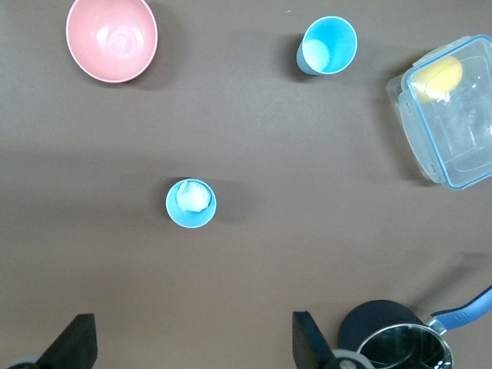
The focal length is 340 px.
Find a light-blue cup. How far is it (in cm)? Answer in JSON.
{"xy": [328, 48], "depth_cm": 52.8}
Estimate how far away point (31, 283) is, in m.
0.624
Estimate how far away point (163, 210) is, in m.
0.593
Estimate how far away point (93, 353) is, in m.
0.150
